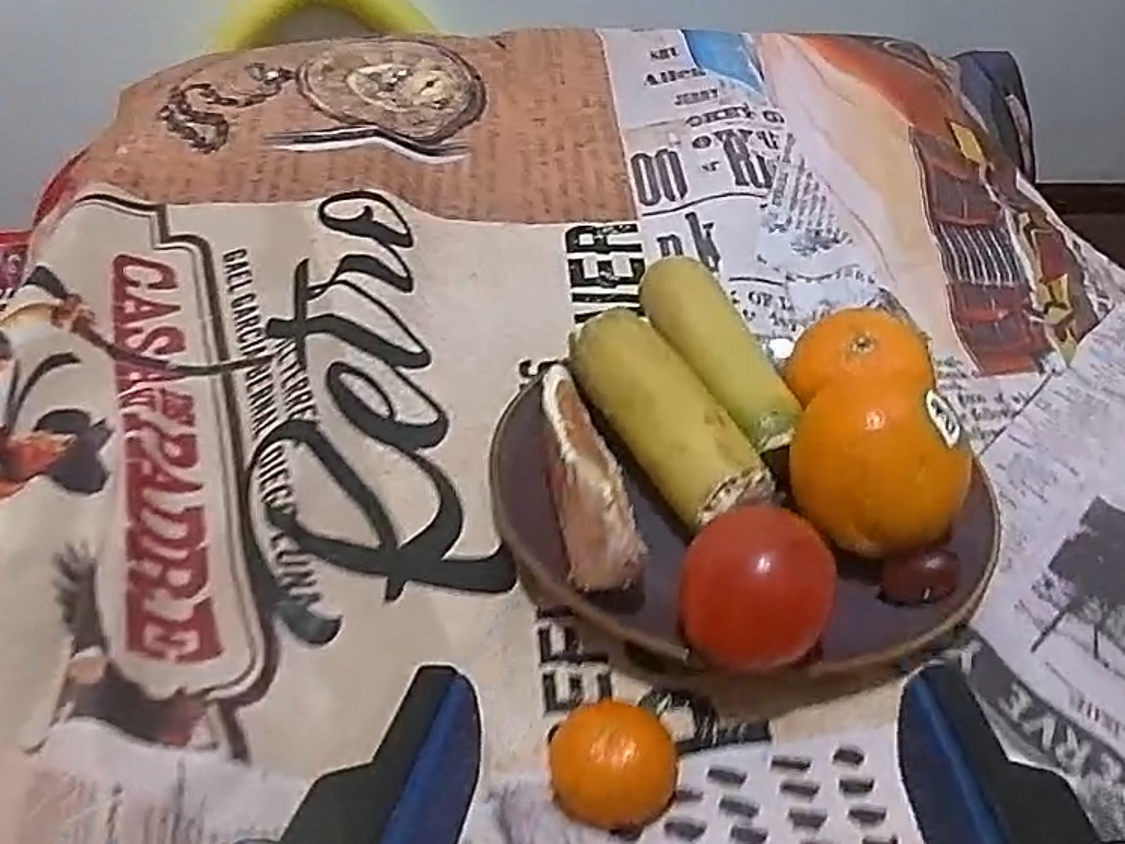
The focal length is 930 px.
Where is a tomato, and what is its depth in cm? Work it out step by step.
Pixel: (754, 604)
Edge pixels: (758, 506), (758, 671)
Apparent size = 671 - 506 = 165 px
Real size ≈ 4.8 cm
Depth = focal length * real size / apparent size = 930 * 4.8 / 165 = 27.1 cm
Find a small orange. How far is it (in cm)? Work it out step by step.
Pixel: (612, 752)
Edge pixels: (549, 765), (676, 765)
Apparent size = 676 - 549 = 127 px
Real size ≈ 3.6 cm
Depth = focal length * real size / apparent size = 930 * 3.6 / 127 = 26.4 cm
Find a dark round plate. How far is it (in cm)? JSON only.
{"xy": [871, 631], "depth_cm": 30.6}
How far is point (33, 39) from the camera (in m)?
1.00
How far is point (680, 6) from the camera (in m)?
1.37
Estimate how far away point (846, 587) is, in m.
0.33
